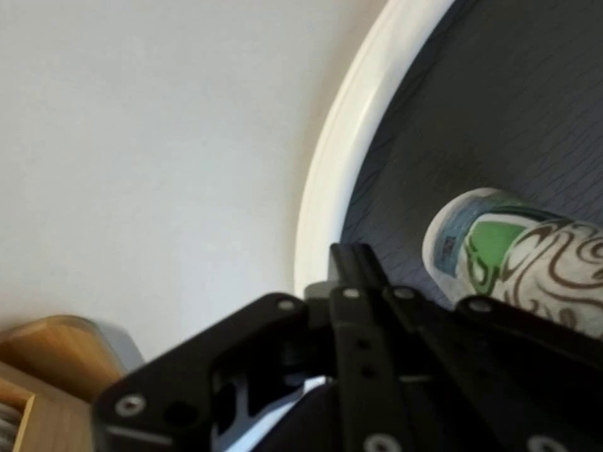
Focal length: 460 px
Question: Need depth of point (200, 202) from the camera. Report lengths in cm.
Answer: 23.3 centimetres

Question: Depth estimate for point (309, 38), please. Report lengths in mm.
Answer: 212 millimetres

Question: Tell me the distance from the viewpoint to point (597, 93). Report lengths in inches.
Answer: 10.1 inches

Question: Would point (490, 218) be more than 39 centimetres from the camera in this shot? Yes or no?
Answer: No

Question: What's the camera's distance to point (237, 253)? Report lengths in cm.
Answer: 25.2 centimetres

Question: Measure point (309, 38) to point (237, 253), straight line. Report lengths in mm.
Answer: 115 millimetres

